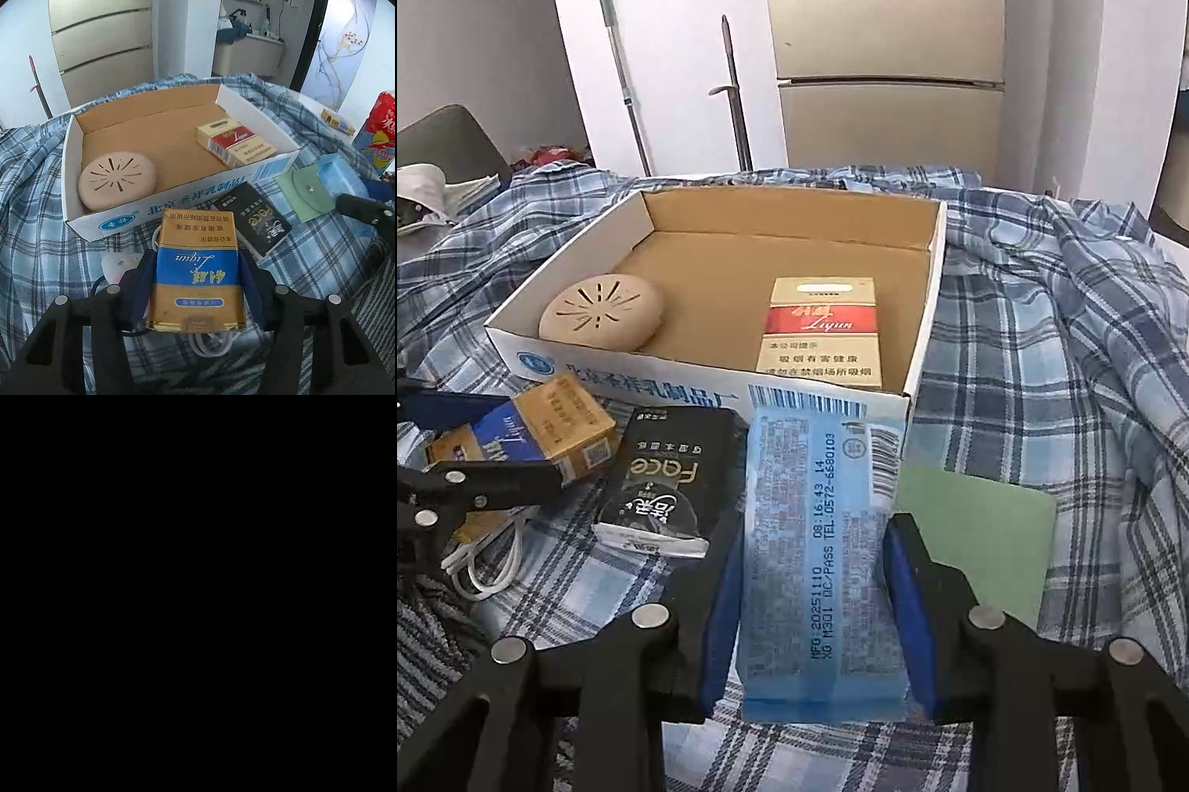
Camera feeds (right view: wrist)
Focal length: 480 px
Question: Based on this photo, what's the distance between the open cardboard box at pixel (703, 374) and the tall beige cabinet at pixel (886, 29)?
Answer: 101.7 cm.

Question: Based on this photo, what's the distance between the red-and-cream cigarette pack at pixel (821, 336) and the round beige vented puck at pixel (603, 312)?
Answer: 13.9 cm.

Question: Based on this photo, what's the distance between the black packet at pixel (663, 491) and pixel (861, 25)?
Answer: 106.8 cm.

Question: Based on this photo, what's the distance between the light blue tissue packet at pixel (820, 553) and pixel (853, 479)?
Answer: 2.0 cm.

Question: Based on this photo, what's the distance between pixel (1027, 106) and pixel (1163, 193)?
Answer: 53.2 cm.

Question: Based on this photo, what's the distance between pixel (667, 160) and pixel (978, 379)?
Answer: 177.2 cm.

